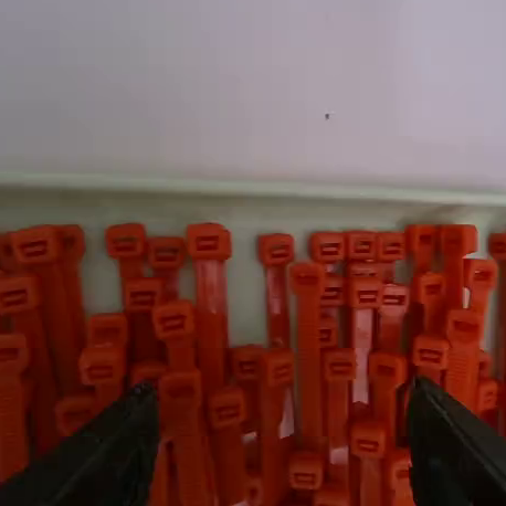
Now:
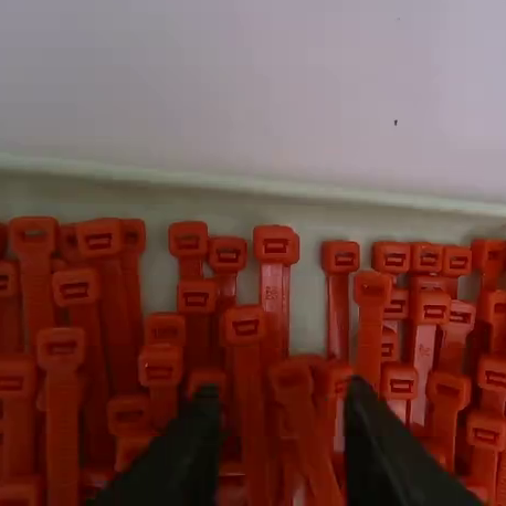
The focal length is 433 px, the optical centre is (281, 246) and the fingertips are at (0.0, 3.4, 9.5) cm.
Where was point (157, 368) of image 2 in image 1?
[98, 368]
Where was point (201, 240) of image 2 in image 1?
[138, 241]
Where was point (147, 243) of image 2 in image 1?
[86, 247]
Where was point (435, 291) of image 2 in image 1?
[369, 276]
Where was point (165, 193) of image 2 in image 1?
[99, 198]
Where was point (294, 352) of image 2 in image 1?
[234, 343]
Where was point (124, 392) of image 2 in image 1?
[71, 393]
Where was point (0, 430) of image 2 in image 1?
out of view
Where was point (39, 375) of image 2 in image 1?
out of view
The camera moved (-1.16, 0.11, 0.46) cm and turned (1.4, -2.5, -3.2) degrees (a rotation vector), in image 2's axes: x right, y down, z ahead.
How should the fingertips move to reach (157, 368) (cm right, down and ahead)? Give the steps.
In image 1: (98, 368)
Lens distortion: small
Corrected for the turn = (98, 368) rotated by (-1.4, 2.5, 3.2) degrees = (112, 367)
Shift in x = 112 − 157 = -45 px
Pixels from centre = 112 − 281 = -169 px
Depth = (focal length × move right − pixels from centre × move ahead) / shift = (433 × (-1.16) − (-169) × 0.46) / (-45) = (-502.28 − (-77.74)) / (-45) = -424.54 / (-45) = 9.4 cm
Right of the camera = (x − centre x) × depth / focal length = (157 − 281) × 9.4 / 433 = -2.7 cm
Down from the camera = (y − centre y) × depth / focal length = (368 − 246) × 9.4 / 433 = 2.6 cm
Offset = (right, down, depth) − fingertips = (-2.7, 2.6, 9.4) − (0.0, 3.4, 9.5) = (-2.7, -0.8, -0.1) cm
Between the fingers? maybe
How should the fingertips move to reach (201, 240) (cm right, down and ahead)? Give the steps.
In image 1: (138, 241)
Lens distortion: small
Corrected for the turn = (138, 241) rotated by (-1.4, 2.5, 3.2) degrees = (159, 244)
Shift in x = 159 − 201 = -42 px
Pixels from centre = 159 − 281 = -122 px
Depth = (focal length × move right − pixels from centre × move ahead) / shift = (433 × (-1.16) − (-122) × 0.46) / (-42) = (-502.28 − (-56.12)) / (-42) = -446.16 / (-42) = 10.6 cm
Right of the camera = (x − centre x) × depth / focal length = (201 − 281) × 10.6 / 433 = -2.0 cm
Down from the camera = (y − centre y) × depth / focal length = (240 − 246) × 10.6 / 433 = -0.1 cm
Offset = (right, down, depth) − fingertips = (-2.0, -0.1, 10.6) − (0.0, 3.4, 9.5) = (-2.0, -3.5, 1.1) cm
Between the fingers? no
